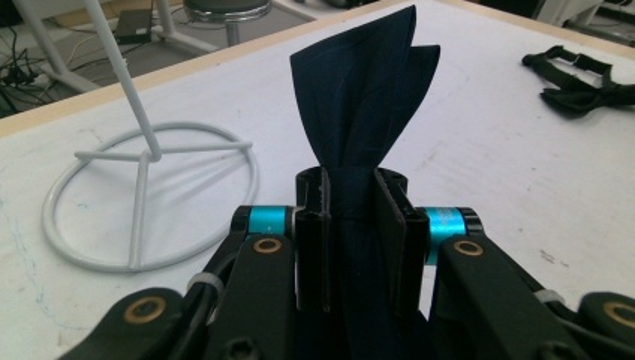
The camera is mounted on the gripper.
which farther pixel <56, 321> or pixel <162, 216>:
pixel <162, 216>
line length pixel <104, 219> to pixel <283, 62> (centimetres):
24
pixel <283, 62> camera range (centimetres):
36
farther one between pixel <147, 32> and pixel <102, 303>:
pixel <147, 32>
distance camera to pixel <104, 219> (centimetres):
21
